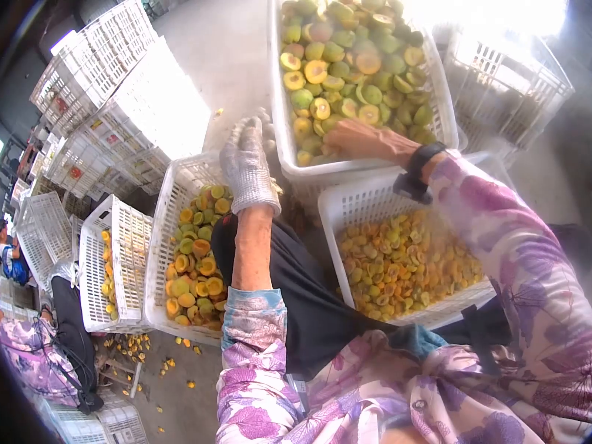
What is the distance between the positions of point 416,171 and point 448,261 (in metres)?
0.46

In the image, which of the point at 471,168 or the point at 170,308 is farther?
the point at 170,308

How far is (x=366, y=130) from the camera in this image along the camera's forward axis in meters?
0.36

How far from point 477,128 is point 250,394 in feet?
2.57

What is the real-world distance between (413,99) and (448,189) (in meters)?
0.27

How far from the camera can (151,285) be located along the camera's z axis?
1.776 feet

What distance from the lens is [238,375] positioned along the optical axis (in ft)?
0.75

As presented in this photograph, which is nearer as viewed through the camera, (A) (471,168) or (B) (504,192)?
(B) (504,192)

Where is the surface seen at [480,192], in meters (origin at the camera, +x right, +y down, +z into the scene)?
(0.219, -0.033, 0.204)

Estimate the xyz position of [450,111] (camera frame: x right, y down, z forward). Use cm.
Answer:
(29.7, -21.7, 32.9)

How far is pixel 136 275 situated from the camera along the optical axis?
67.3 cm

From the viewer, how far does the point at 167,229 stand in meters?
0.62

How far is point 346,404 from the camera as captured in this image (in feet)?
0.65

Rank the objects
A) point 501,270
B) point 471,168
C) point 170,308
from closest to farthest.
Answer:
1. point 501,270
2. point 471,168
3. point 170,308

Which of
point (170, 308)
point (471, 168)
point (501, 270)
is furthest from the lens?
point (170, 308)

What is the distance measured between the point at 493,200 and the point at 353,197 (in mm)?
343

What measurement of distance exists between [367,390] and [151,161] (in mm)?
975

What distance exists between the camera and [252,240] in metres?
0.26

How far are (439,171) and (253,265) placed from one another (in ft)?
0.89

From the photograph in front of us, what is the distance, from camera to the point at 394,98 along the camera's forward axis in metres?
0.42

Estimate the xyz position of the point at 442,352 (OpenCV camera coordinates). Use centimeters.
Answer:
(21.9, 20.7, 25.5)

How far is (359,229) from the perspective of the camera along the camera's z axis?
2.224 ft
